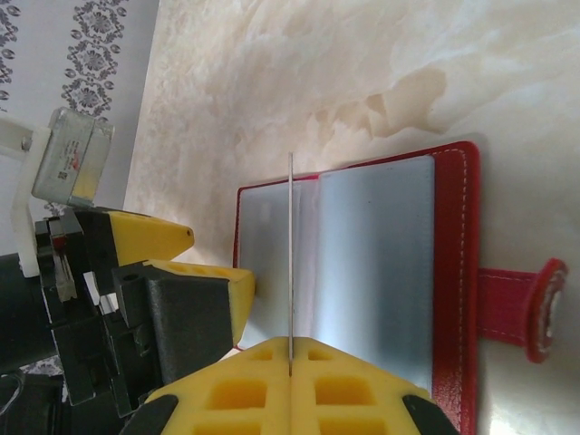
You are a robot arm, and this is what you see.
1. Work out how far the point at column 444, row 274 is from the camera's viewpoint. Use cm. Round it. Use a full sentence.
The point at column 444, row 274 sits 12 cm from the camera.
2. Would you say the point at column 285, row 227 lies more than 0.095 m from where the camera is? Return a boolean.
True
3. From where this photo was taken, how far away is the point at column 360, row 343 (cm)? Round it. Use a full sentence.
Measured from the camera, the point at column 360, row 343 is 14 cm away.
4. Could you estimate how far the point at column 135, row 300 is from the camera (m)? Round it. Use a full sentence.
The depth of the point at column 135, row 300 is 0.15 m.
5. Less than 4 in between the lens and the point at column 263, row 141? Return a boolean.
False
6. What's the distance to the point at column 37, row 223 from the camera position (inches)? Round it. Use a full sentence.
In camera coordinates, the point at column 37, row 223 has a depth of 8 in.
